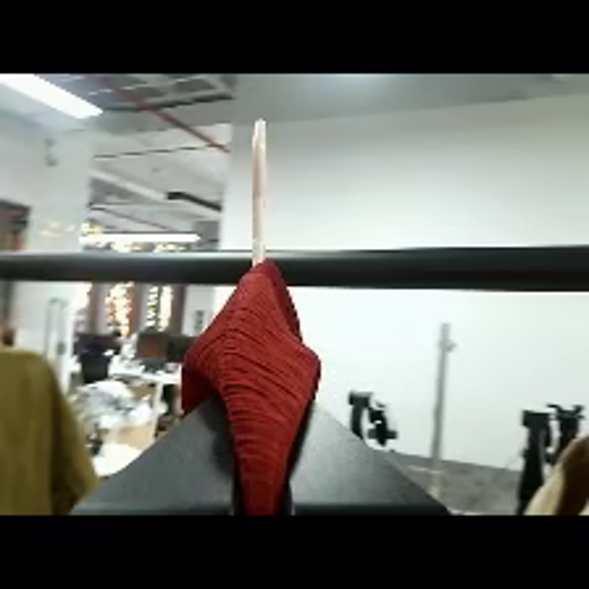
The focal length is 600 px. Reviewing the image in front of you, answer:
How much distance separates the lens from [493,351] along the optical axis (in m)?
4.176

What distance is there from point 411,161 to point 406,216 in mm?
423

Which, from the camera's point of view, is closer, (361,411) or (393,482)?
(393,482)

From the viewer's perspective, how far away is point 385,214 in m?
4.394

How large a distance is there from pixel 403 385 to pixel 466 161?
5.384 feet

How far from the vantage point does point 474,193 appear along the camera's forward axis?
414.8cm

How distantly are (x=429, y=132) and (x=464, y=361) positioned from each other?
1.671 meters

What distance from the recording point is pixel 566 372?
13.015 feet

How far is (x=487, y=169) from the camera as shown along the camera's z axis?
4139 millimetres

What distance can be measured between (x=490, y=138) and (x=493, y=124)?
94mm

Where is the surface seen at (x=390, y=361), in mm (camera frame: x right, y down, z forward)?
(1005, 255, 4472)

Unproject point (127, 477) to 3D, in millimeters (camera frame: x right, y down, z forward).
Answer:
(-32, 38, 151)

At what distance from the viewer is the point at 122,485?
0.146 meters

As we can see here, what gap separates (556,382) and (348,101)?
2.564 meters

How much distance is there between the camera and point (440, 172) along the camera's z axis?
14.049 feet

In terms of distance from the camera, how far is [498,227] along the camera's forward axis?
4.034 metres

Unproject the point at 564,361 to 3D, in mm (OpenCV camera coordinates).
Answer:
(2036, 227, 3981)

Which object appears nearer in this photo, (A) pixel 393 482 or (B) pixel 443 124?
(A) pixel 393 482

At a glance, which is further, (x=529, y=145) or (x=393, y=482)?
(x=529, y=145)

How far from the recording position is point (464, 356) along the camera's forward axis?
13.941 ft

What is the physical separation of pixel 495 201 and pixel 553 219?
38.3 cm
